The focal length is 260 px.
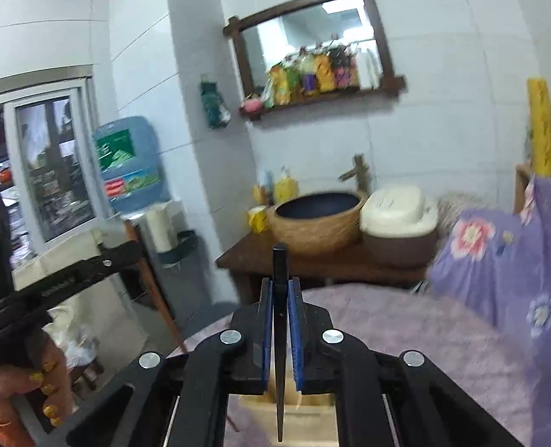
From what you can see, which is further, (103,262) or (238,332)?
(103,262)

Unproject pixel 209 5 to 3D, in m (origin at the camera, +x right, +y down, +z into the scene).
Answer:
(-0.339, -1.102, 0.959)

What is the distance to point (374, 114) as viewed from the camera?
0.987 metres

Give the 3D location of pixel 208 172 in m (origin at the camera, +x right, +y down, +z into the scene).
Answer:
(-0.276, -0.208, 1.039)

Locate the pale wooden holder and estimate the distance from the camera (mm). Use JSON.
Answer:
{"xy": [309, 430], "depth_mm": 272}

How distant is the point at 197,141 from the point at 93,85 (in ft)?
2.311

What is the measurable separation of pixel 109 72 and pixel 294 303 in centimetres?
151.1

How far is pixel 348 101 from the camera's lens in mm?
1014

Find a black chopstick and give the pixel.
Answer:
(279, 349)

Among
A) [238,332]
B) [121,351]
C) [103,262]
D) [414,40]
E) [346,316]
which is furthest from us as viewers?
[121,351]

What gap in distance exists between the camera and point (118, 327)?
1.071m

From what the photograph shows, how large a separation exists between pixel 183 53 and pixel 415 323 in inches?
47.64

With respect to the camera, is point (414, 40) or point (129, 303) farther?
point (129, 303)

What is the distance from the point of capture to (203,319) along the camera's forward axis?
1.105 metres

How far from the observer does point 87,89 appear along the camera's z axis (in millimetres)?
918

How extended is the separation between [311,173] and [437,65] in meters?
0.776

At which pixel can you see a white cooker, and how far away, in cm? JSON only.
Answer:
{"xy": [401, 213], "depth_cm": 64.8}

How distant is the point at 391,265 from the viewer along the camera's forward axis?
727 millimetres

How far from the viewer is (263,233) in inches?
48.15

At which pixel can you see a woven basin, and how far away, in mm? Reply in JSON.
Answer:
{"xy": [317, 221], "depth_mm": 831}

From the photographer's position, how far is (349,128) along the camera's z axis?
1.060 m
